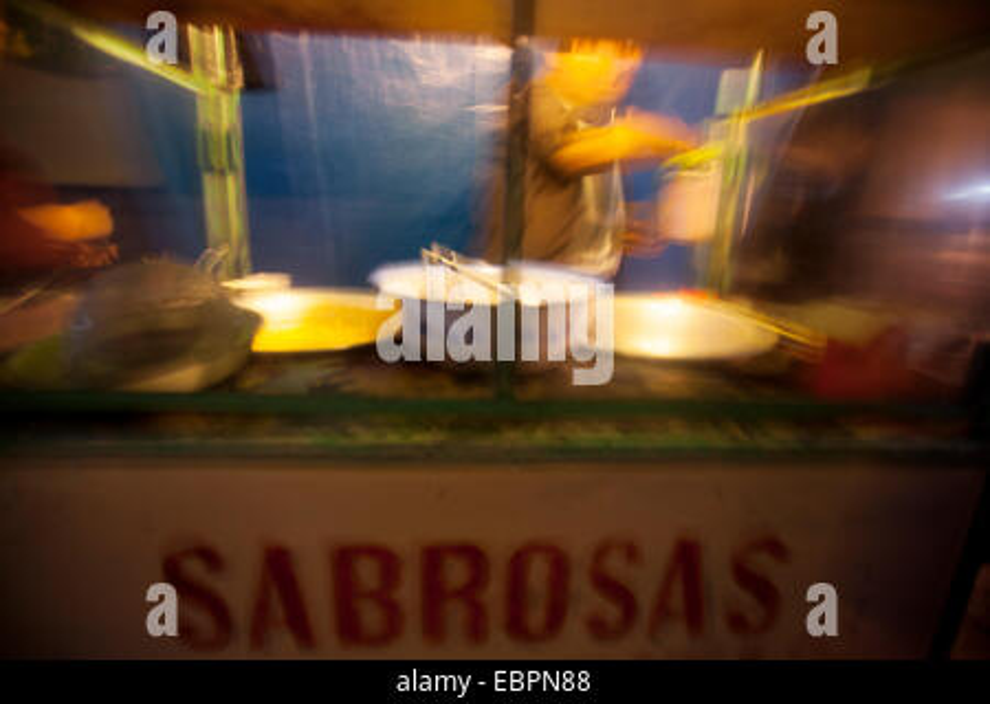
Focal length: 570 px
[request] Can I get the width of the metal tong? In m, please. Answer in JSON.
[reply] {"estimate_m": 0.038}
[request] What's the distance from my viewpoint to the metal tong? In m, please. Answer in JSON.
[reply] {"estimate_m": 1.165}
